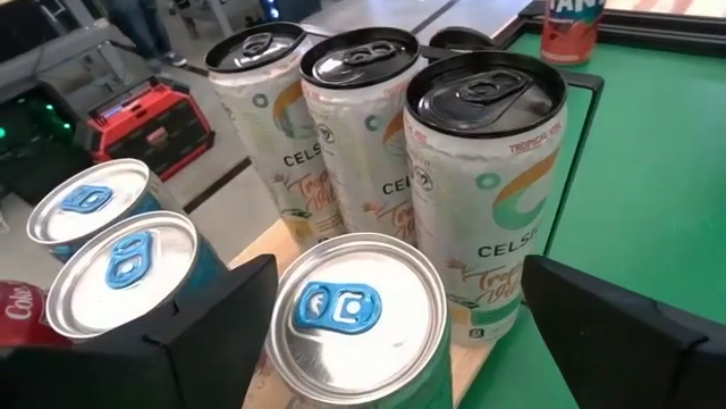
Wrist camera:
[request] Is the gripper currently to the right of the black-topped can at pixel (359, 67), so that it must move left? Yes or no?
[reply] yes
[request] I need to line up with the red Coca-Cola can at pixel (26, 330). How far sideways? Reply in plain English.
[reply] Measured sideways from the fingers, the position of the red Coca-Cola can at pixel (26, 330) is 14.3 cm left.
[request] how far do the fingers have to go forward to get to the black-topped can at pixel (359, 67)
Reply in plain English.
[reply] The remaining forward travel before the fingers are even with the black-topped can at pixel (359, 67) is 7.2 cm.
